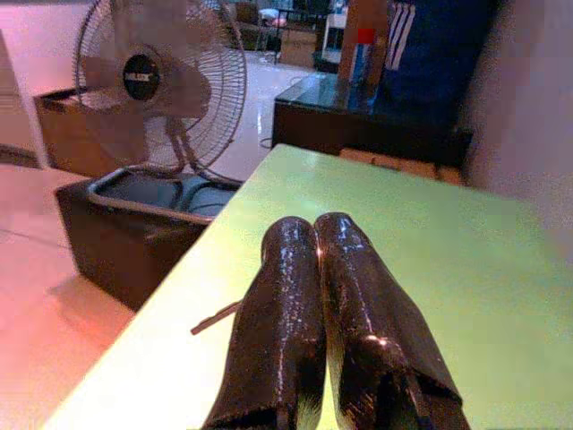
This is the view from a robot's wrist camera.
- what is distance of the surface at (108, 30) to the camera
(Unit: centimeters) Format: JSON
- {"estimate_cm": 72.7}
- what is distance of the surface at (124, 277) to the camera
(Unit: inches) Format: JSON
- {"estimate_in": 35.3}
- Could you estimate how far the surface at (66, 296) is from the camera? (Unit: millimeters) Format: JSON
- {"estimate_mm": 934}
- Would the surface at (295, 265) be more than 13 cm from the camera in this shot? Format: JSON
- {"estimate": false}
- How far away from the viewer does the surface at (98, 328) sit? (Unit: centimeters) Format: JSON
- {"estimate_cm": 87.0}
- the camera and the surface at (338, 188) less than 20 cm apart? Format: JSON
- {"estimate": false}
